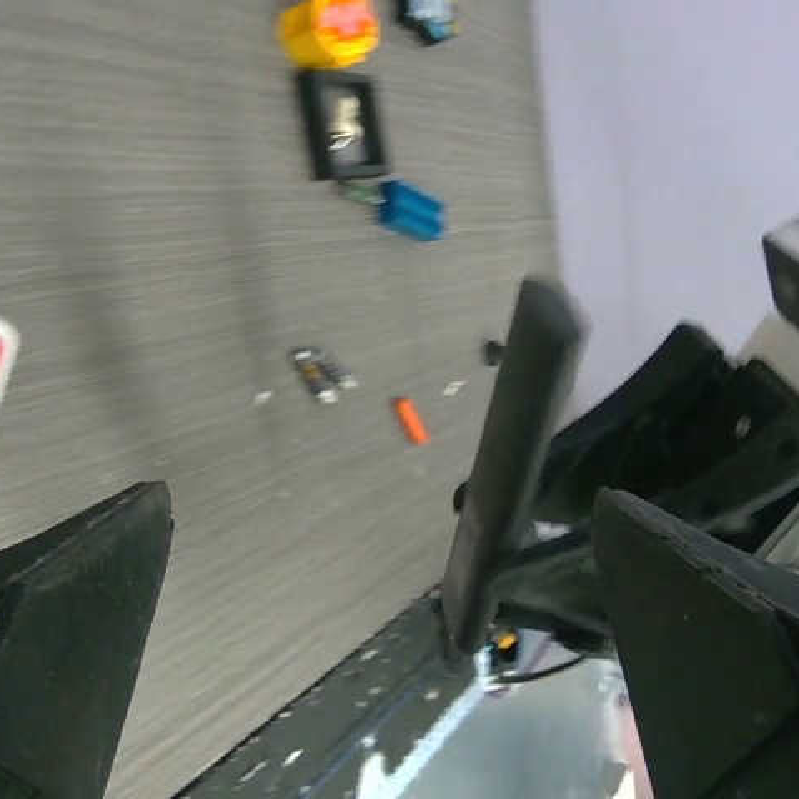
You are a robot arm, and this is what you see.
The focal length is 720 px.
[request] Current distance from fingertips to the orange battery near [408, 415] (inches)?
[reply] 16.1 inches
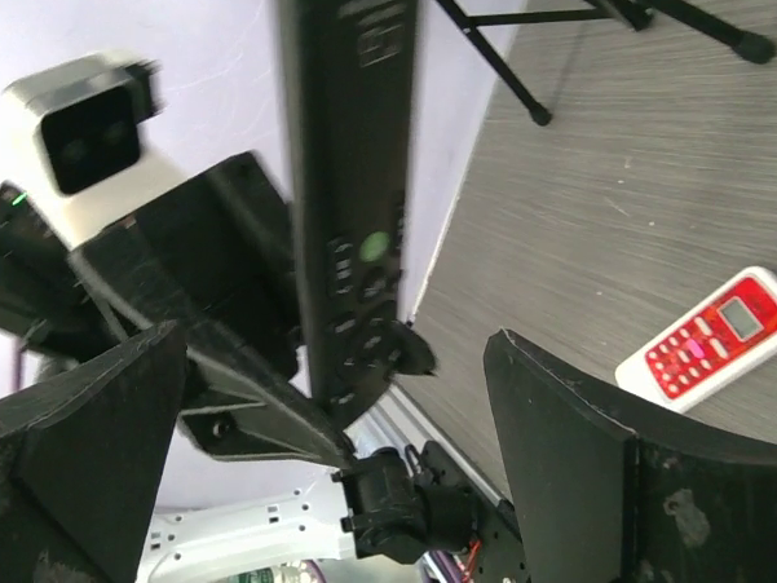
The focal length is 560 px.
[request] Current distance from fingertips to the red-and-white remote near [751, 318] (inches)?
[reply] 13.4 inches
